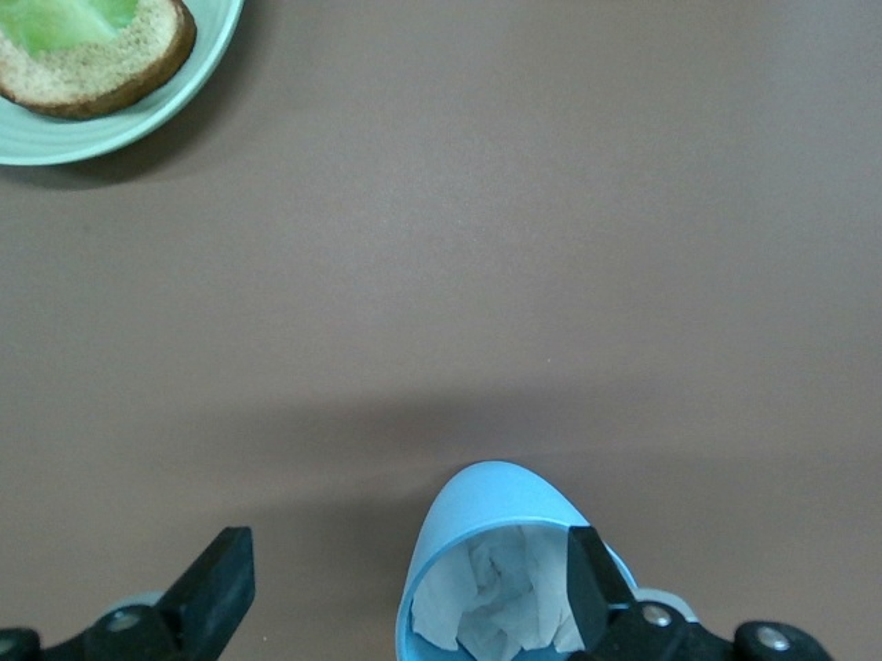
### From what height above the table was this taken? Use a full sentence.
The lens's height over the table is 0.261 metres.

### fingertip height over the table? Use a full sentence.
The fingertips are 0.100 metres off the table.

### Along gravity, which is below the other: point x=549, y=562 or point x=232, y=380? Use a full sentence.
Of point x=549, y=562 and point x=232, y=380, point x=232, y=380 is lower.

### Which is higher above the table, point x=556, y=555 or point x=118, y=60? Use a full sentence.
Of point x=556, y=555 and point x=118, y=60, point x=556, y=555 is higher.

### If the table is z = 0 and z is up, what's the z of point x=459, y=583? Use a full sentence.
Relative to the table, the height of point x=459, y=583 is 0.068 metres.

